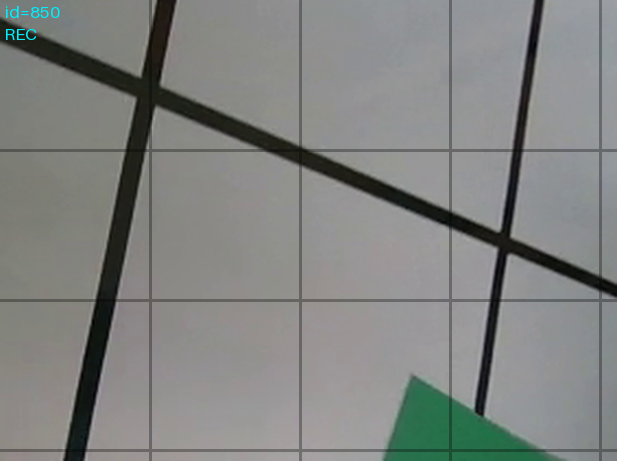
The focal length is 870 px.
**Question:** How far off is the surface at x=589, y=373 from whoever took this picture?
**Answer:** About 0.234 metres.

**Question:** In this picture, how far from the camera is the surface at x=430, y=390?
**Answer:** About 0.197 metres.

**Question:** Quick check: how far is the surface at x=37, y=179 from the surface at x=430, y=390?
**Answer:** About 0.101 metres.

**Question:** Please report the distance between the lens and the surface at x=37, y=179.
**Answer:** About 0.143 metres.

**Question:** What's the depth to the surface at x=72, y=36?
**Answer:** About 0.150 metres.

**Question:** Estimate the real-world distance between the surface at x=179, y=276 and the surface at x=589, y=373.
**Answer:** About 0.126 metres.

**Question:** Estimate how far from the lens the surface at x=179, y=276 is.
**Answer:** About 0.159 metres.

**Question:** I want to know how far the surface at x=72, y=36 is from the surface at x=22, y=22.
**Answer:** About 0.009 metres.

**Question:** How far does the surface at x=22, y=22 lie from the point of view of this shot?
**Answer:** About 0.145 metres.

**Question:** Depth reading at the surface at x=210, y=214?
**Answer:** About 0.165 metres.

